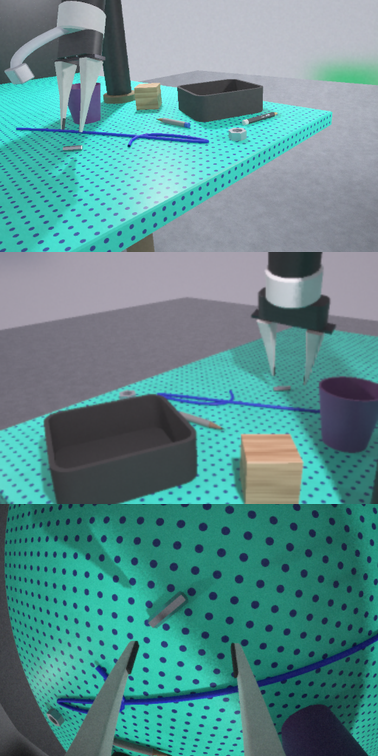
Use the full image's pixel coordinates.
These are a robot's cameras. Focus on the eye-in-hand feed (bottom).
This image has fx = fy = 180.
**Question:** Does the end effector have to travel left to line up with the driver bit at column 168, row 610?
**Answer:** Yes

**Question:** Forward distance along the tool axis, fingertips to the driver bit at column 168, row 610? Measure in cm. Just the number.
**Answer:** 2.4

